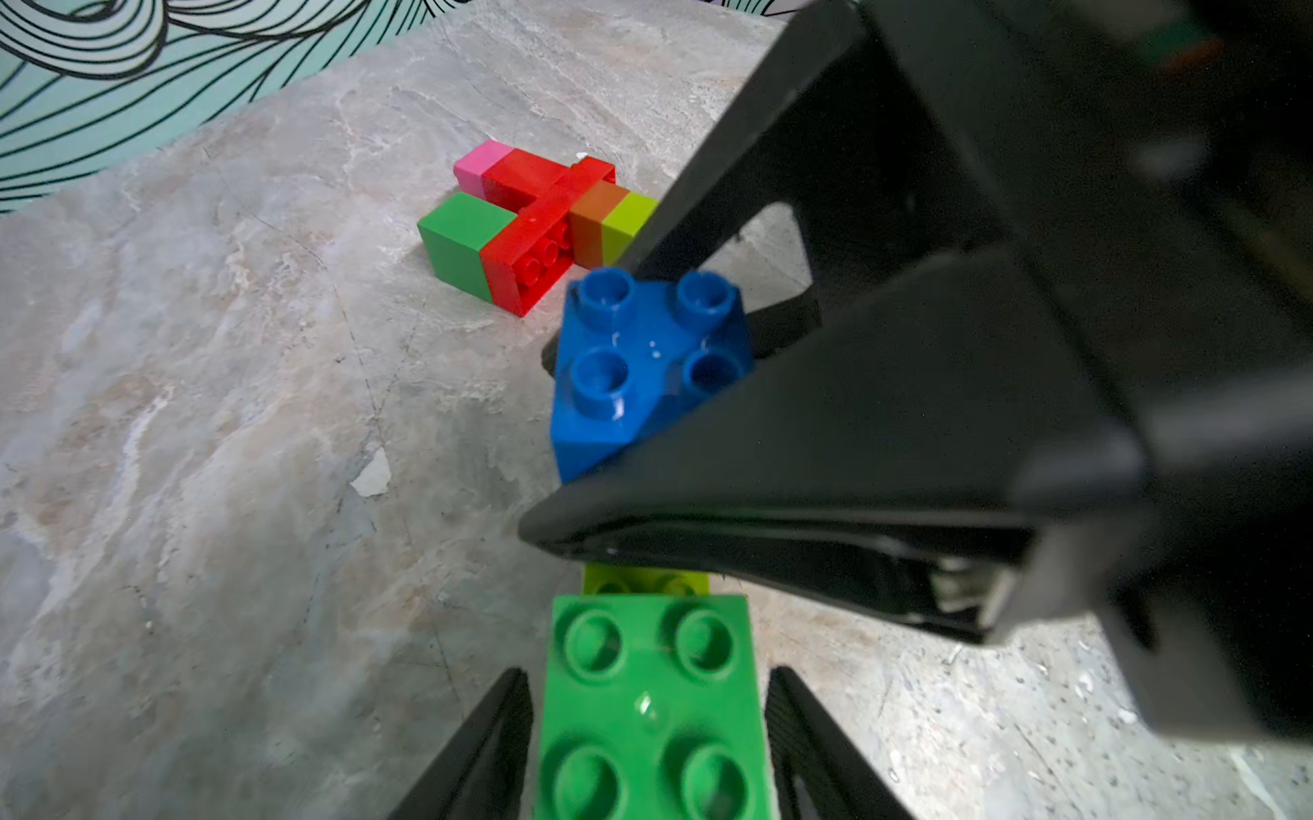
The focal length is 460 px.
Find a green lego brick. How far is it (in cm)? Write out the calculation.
Position in the image: (654, 730)
Endpoints: (544, 707), (759, 707)
Apparent size = 759 - 544 = 215 px
True size: about 3.2 cm
Distance = focal length * true size / apparent size = 460 * 3.2 / 215 = 6.8 cm
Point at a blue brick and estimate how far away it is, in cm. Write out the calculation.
Position in the image: (654, 339)
Endpoints: (556, 389), (737, 289)
Apparent size = sqrt((737 - 556)^2 + (389 - 289)^2) = 207 px
True size: about 3.3 cm
Distance = focal length * true size / apparent size = 460 * 3.3 / 207 = 7.3 cm
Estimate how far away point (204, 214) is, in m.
0.276
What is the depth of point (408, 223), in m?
0.276
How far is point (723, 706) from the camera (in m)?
0.069
